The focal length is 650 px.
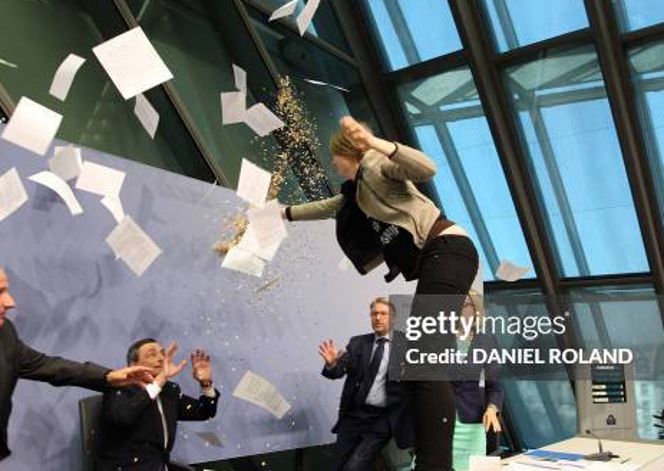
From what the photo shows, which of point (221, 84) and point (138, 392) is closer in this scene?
point (138, 392)

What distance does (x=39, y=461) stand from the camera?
2.34m

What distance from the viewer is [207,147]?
11.7 feet

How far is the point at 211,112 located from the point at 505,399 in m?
3.96

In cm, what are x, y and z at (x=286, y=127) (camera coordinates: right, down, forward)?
(-31, -72, 432)

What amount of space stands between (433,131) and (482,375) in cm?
246

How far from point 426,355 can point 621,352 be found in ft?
9.19

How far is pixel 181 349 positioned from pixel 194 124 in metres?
1.28

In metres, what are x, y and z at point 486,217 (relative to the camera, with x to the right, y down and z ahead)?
(1.32, -0.15, 5.60)

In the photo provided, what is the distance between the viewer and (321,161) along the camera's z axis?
444cm

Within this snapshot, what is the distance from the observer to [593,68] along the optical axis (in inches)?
195

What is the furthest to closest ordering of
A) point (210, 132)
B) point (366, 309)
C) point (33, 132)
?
point (366, 309) → point (210, 132) → point (33, 132)

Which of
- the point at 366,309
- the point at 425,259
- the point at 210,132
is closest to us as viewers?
the point at 425,259

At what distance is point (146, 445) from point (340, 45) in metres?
3.81

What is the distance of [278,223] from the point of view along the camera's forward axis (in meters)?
2.93

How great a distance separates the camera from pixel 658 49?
189 inches

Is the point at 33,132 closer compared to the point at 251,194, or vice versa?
the point at 33,132

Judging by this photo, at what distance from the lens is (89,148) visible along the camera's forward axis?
2.88 m

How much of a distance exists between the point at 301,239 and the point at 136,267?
1.29 meters

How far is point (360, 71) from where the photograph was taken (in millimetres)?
5460

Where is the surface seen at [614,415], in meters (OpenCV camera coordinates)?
(1.24, 0.79, 2.92)

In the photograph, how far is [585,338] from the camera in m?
5.72

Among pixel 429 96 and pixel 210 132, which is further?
pixel 429 96
